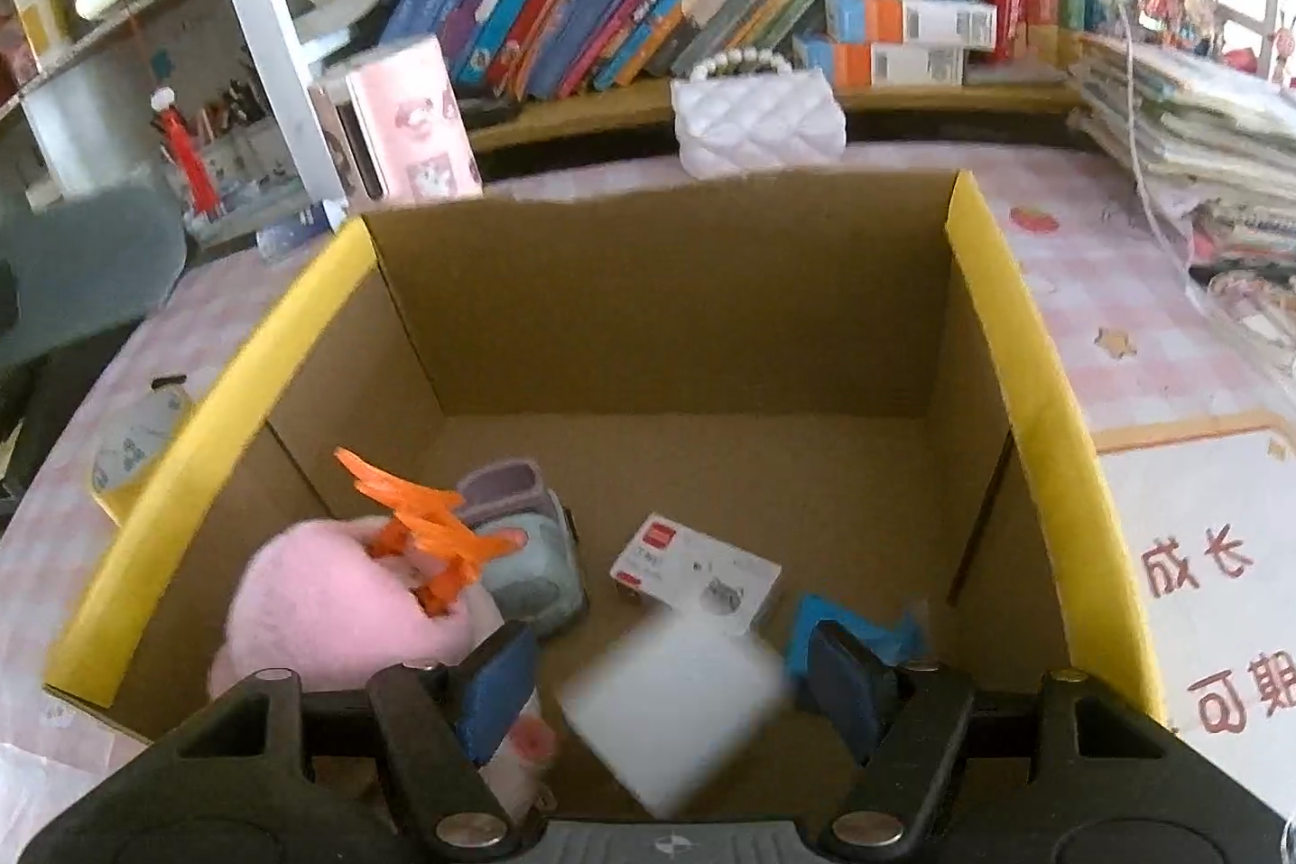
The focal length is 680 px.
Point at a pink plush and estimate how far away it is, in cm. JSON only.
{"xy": [331, 605], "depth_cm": 11.9}
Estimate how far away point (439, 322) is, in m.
0.278
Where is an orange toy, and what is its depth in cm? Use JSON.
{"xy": [421, 524], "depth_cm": 12.8}
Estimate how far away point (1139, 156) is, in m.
0.335
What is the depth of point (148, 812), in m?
0.047
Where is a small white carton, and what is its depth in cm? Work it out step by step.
Pixel: (697, 569)
Endpoints: (626, 544), (767, 604)
Size in the image = √((767 - 626)² + (604 - 544)²) = 153 px
Actual size ≈ 5.5 cm
Depth = focal length · actual size / size in the image = 680 · 5.5 / 153 = 24.4 cm
